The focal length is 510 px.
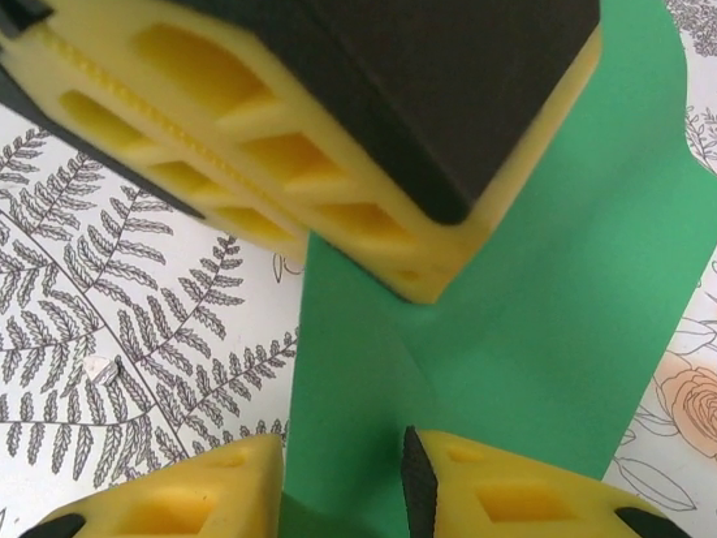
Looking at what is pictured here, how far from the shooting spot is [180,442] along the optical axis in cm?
11.7

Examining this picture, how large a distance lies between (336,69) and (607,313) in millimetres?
141

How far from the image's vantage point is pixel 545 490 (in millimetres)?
71

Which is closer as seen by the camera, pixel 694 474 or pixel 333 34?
pixel 333 34

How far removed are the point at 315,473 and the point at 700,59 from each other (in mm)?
261

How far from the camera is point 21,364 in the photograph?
11.9 centimetres

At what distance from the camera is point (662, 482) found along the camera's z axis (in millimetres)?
133

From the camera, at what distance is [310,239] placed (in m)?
0.068

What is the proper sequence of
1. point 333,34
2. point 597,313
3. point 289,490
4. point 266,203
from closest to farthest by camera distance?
point 333,34 → point 266,203 → point 289,490 → point 597,313

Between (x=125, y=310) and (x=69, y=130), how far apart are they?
0.257 ft

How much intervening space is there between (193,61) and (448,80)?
0.072 feet

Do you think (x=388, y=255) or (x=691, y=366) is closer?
(x=388, y=255)

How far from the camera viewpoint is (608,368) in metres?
0.144

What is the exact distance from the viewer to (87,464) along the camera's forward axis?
0.111 m

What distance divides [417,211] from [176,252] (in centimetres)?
11.0

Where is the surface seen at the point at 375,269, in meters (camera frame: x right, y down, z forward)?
(0.002, 0.000, 0.070)

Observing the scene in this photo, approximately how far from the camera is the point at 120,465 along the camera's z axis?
0.112m

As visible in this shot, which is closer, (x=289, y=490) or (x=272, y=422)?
(x=289, y=490)

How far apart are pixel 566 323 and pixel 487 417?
0.037 m

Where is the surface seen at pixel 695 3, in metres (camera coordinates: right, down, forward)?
(0.175, -0.138, 0.266)

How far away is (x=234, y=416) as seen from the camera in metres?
0.122

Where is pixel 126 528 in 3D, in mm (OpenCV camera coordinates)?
(-28, 31, 61)

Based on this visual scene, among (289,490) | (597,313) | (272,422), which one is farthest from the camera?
(597,313)
